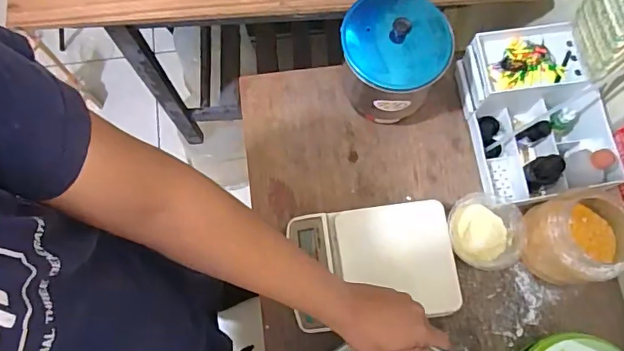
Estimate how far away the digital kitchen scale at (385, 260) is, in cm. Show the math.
Opposite edges: (286, 236), (449, 236)
Physical size ≈ 22.3 cm
Size in the image = 449 − 286 = 163 px
Focal length ≈ 490 px
Depth = focal length × physical size / size in the image = 490 × 22.3 / 163 = 67.0 cm
